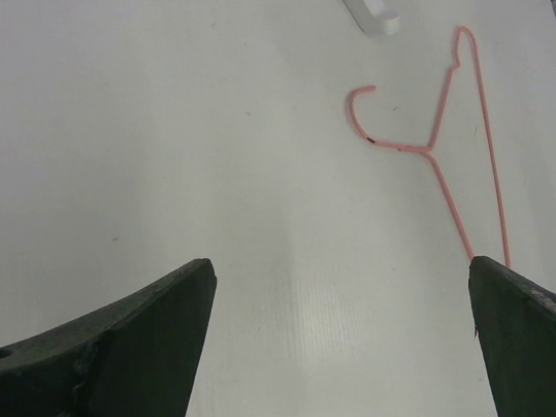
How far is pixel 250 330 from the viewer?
0.282 meters

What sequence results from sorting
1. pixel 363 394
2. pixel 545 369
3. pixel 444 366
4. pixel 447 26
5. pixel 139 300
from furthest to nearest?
1. pixel 447 26
2. pixel 444 366
3. pixel 363 394
4. pixel 139 300
5. pixel 545 369

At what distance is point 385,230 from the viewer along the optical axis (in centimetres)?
36.9

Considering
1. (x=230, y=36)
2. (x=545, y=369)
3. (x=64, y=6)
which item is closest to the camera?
(x=545, y=369)

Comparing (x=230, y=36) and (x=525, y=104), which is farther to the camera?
(x=525, y=104)

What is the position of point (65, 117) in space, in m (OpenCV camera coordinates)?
(-0.113, -0.049, 0.261)

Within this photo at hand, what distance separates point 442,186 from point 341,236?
15.0cm

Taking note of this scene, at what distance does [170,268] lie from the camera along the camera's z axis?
0.268m

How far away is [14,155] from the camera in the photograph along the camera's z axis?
0.799ft

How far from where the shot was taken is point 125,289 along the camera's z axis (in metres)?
0.252

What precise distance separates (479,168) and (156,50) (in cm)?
35.5

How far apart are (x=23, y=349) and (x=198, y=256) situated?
0.195 metres

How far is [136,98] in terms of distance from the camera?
0.285 metres

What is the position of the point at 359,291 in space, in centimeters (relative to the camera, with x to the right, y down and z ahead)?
(6.3, 6.4, 33.7)

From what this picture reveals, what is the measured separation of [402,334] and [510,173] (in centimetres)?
28.5

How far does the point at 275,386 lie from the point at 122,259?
0.120 meters

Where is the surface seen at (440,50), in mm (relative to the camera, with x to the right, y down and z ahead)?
(190, -185, 497)

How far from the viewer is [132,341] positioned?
0.315 feet

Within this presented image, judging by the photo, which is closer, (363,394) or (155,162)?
(155,162)

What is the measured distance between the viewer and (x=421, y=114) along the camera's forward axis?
0.442 metres

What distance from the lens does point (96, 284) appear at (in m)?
0.246

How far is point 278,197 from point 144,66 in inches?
4.68

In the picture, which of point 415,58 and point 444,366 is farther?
point 415,58
